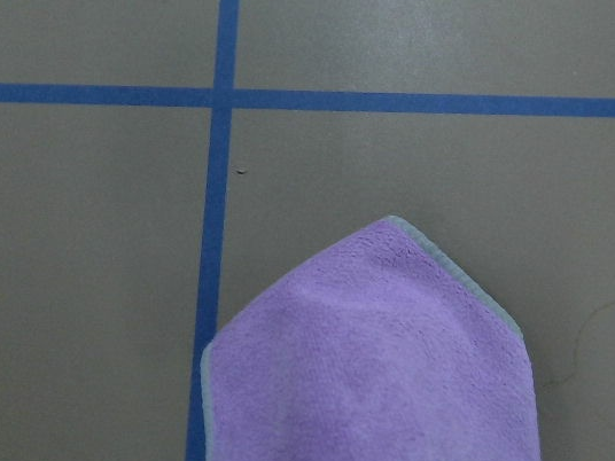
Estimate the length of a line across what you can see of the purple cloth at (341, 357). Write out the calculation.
True size ≈ 14.4 cm
Edges: (203, 357), (527, 357)
Size in pixels = 527 − 203 = 324 px
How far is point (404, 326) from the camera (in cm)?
21.5
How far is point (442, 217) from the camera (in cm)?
25.9
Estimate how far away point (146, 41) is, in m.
0.271
